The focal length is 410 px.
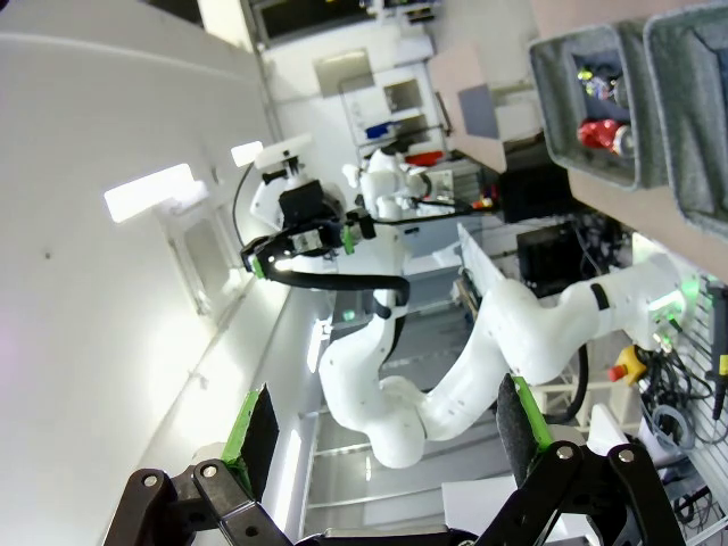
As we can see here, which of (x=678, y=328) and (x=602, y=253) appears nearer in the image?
(x=678, y=328)

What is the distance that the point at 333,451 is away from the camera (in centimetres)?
364.0

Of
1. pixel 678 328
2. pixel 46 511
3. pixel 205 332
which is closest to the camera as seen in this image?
pixel 678 328

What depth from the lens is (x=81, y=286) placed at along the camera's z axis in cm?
160.0

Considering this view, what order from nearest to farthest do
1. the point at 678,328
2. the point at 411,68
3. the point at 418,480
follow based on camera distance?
the point at 678,328
the point at 418,480
the point at 411,68

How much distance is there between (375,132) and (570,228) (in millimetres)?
3549

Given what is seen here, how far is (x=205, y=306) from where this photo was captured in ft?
8.544

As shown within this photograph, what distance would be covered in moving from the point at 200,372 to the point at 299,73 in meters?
4.449

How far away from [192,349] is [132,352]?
56.4 centimetres

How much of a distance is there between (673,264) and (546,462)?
806mm

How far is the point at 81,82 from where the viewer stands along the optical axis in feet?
5.711

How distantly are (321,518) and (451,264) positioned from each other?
2.158 metres

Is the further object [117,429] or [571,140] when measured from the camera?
[117,429]

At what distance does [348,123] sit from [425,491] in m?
4.642

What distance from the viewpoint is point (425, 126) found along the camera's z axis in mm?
5430

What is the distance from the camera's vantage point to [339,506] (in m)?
2.958

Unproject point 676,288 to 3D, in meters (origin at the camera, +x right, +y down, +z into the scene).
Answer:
(0.605, 0.011, 0.646)

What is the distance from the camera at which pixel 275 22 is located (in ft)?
16.103

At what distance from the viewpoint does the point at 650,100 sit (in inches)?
15.02

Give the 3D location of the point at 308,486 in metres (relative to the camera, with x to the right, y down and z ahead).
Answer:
(-0.464, 1.724, 3.220)

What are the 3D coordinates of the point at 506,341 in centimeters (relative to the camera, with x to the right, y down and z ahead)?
(25.8, 10.7, 71.7)

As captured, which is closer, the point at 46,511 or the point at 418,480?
the point at 46,511

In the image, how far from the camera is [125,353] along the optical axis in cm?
179.7
